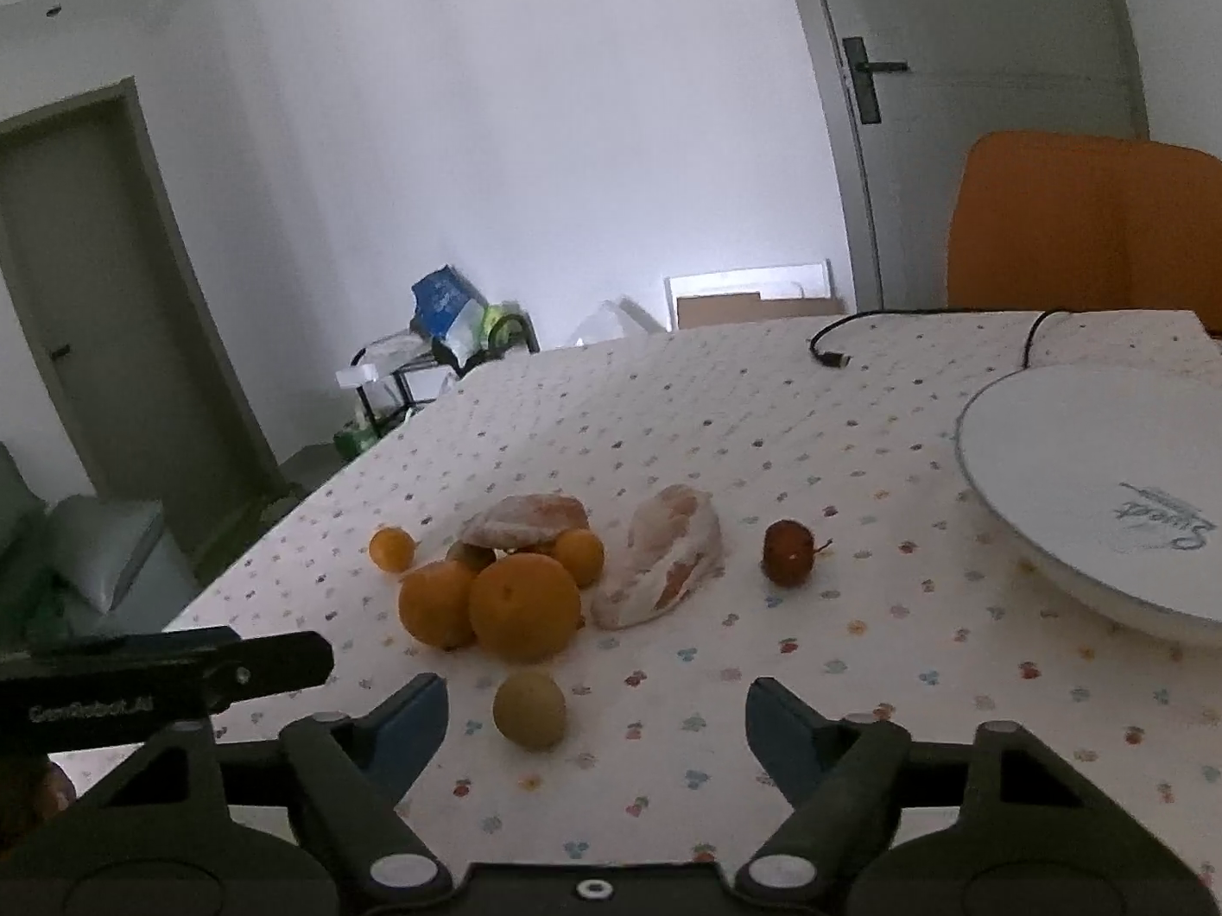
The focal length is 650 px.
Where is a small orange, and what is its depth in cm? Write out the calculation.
Position in the image: (434, 598)
Edges: (435, 646), (438, 562)
Span in the image = sqrt((438 - 435)**2 + (646 - 562)**2) = 84 px
Physical span ~ 3.6 cm
Depth = focal length * physical span / span in the image = 650 * 3.6 / 84 = 27.9 cm
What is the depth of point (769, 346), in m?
0.48
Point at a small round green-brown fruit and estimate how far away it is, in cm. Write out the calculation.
Position in the image: (530, 703)
Edges: (493, 710), (566, 710)
Span in the image = 566 - 493 = 73 px
Physical span ~ 2.5 cm
Depth = focal length * physical span / span in the image = 650 * 2.5 / 73 = 22.3 cm
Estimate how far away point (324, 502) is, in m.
0.45
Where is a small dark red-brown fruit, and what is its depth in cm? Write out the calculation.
Position in the image: (789, 547)
Edges: (786, 587), (792, 520)
Span in the image = sqrt((792 - 786)**2 + (587 - 520)**2) = 67 px
Physical span ~ 2.6 cm
Depth = focal length * physical span / span in the image = 650 * 2.6 / 67 = 25.2 cm
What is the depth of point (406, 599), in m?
0.26
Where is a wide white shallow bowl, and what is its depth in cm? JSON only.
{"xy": [1130, 481], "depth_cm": 22.4}
